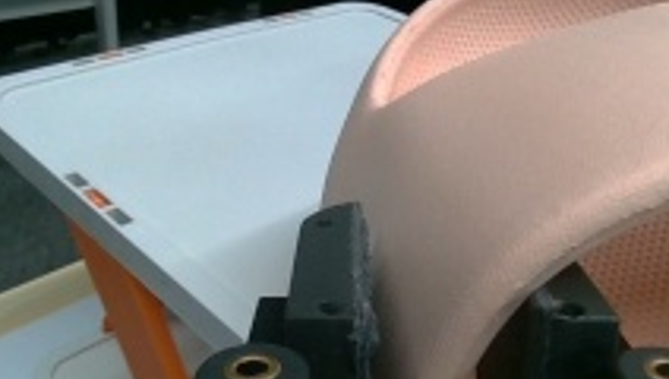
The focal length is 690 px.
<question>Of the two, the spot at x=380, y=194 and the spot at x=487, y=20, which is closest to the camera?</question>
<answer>spot at x=380, y=194</answer>
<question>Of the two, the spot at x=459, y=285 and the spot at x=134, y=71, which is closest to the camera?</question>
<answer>spot at x=459, y=285</answer>
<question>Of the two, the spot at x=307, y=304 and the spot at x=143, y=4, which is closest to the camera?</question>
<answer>spot at x=307, y=304</answer>
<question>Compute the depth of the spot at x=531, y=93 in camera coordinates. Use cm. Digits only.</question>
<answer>9.4</answer>
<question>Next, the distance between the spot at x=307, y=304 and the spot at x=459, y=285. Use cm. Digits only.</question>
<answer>1.8</answer>
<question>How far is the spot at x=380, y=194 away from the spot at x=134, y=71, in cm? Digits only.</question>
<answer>22.7</answer>
